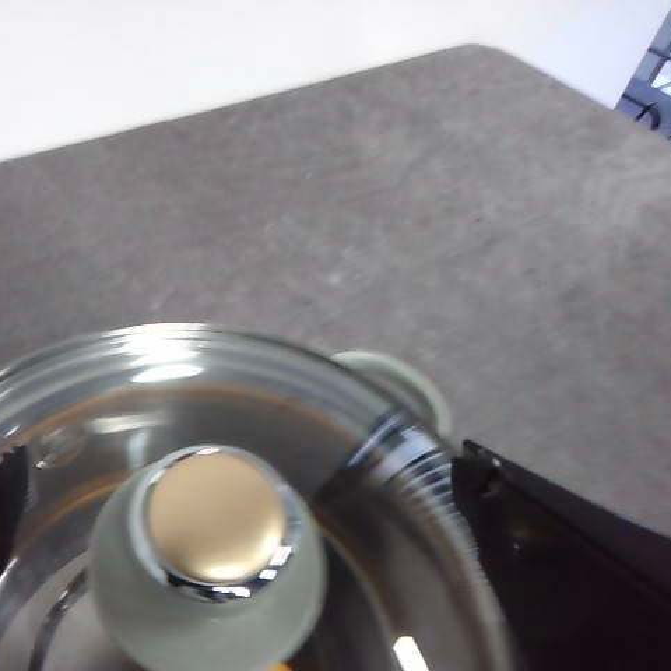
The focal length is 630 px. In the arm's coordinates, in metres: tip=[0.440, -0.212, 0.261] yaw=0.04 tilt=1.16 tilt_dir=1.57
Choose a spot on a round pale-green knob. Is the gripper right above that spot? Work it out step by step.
Round pale-green knob: pixel (208, 561)
Going straight down, the gripper lands at: (225, 577)
Offset right in the picture ≈ -0.005 m
Offset up in the picture ≈ 0.004 m
Picture right, in the arm's axes = (cos(yaw), sin(yaw)) = (cos(0.04), sin(0.04)) = (0.999, 0.040)
Picture up, in the arm's axes = (-sin(yaw), cos(yaw)) = (-0.040, 0.999)
Move = offset right × picture right + offset up × picture up = -0.005 × (0.999, 0.040) + 0.004 × (-0.040, 0.999) = (-0.005, 0.004) m
Target = tip + move = (0.440, -0.212) + (-0.005, 0.004) = (0.435, -0.208) m
Distance to move = √((-0.005)² + 0.004²) = 0.006 m
Lined up (within 0.02 m)? 0.006 < 0.02, so yes
